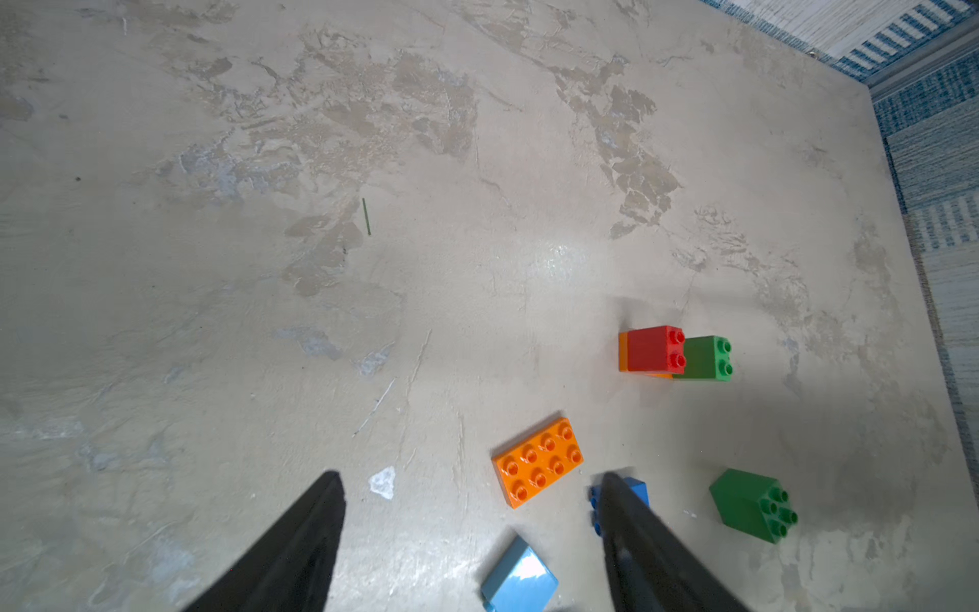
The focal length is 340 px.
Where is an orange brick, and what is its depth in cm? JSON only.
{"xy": [532, 466], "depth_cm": 23.5}
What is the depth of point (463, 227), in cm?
26.8
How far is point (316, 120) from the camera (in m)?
0.25
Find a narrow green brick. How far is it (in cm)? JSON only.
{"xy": [709, 349], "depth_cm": 26.0}
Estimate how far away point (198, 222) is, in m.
0.21
